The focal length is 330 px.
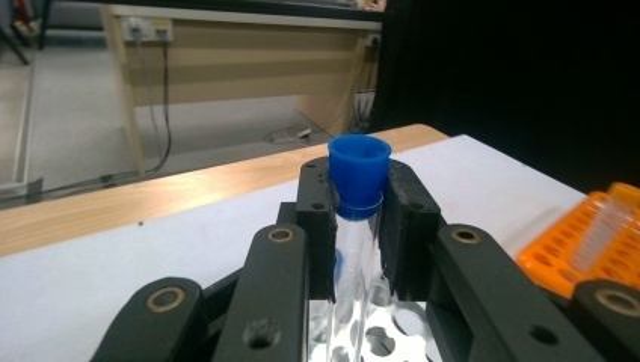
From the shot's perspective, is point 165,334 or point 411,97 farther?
point 411,97

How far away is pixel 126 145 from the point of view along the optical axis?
5.720 ft

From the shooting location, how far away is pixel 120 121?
1.96m

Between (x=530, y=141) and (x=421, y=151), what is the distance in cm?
76.5

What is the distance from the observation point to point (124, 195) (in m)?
0.40

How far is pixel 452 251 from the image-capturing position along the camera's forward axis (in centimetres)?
6.8

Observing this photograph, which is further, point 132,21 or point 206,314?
point 132,21

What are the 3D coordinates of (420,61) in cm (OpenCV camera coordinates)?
(43.3, -51.7, 140.5)

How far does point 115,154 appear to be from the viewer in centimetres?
165.6

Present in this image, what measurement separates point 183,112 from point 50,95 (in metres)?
0.88

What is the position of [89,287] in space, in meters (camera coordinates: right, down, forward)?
(-0.187, 0.087, 0.264)

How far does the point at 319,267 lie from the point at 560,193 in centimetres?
56.6

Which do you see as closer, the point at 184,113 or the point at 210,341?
the point at 210,341

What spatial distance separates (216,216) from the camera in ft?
1.18

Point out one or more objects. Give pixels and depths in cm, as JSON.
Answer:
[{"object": "tube", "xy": [360, 171], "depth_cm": 9.3}]

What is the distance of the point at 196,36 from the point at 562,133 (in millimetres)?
1380

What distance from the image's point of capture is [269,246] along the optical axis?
0.227 feet

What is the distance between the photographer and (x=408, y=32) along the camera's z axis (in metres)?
1.36
